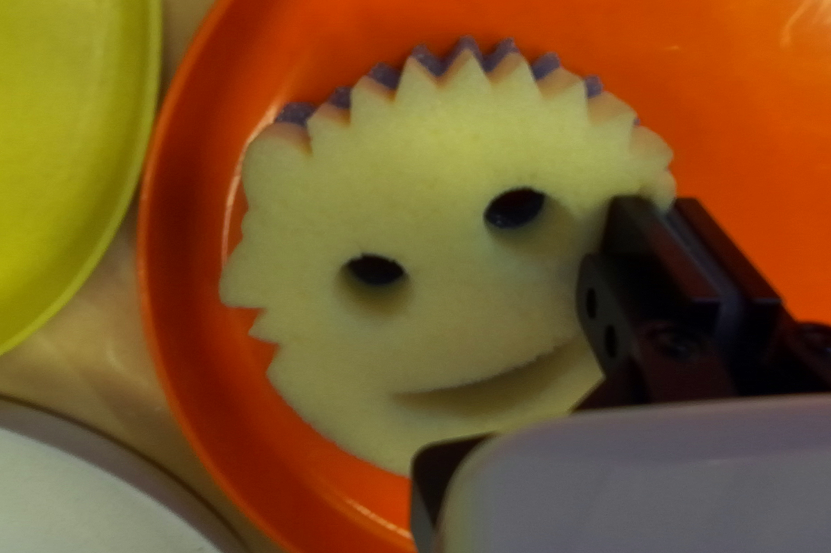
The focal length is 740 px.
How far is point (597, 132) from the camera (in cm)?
14.4
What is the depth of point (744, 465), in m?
0.072
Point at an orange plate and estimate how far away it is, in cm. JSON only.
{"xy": [788, 6], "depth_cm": 17.2}
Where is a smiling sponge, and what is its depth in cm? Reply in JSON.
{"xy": [432, 186], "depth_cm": 15.2}
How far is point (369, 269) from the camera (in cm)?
17.6
